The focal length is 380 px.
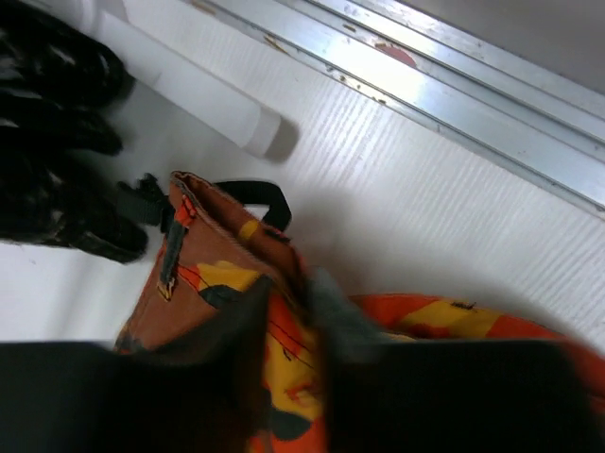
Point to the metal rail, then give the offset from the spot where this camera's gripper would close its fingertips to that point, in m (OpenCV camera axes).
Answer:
[406,80], offset (0.066, -0.107, 0.070)

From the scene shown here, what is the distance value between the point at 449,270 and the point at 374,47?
14.1 cm

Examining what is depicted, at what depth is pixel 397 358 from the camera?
3.3 centimetres

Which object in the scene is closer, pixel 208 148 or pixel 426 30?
pixel 426 30

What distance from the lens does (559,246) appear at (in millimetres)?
200

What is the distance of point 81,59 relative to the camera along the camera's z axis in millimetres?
213

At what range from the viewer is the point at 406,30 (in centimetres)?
21.7

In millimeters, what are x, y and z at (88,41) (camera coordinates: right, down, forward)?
(-126, -110, 216)

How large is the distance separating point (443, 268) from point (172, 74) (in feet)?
0.703

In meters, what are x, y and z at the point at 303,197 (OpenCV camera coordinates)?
(0.000, -0.021, 0.246)

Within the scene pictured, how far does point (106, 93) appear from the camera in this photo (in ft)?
0.799

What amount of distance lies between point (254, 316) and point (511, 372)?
0.240 ft

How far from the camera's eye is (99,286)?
0.317 metres

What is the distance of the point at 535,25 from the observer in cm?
19.4

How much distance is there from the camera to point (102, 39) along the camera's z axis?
9.97 inches

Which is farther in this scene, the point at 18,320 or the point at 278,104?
the point at 18,320

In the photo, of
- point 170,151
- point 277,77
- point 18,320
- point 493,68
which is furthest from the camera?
point 18,320

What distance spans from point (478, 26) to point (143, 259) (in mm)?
278

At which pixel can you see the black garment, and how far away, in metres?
[56,142], 0.219 metres
